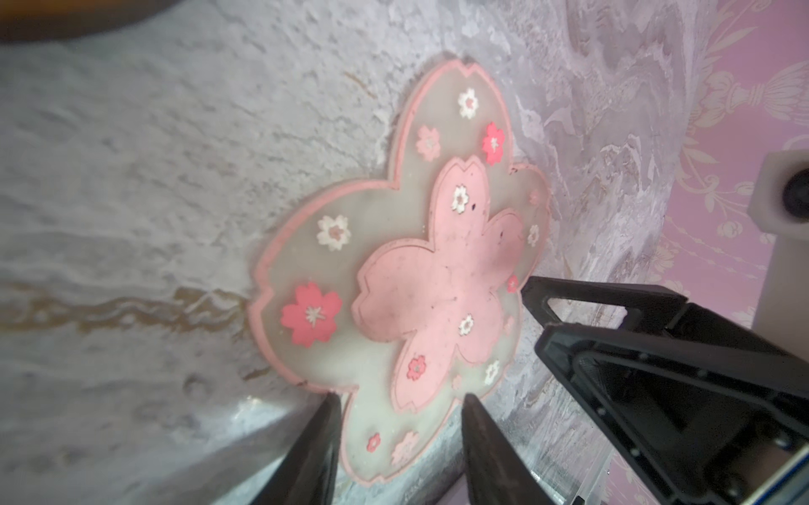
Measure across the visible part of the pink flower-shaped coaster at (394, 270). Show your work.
True size ≈ 12.7 cm
Edges: (309, 389), (524, 163)
Size in the image = sqrt((524 - 309)^2 + (389 - 163)^2) = 312 px
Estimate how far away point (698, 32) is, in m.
0.296
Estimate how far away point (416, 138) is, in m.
0.093
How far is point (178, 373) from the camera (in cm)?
6.5
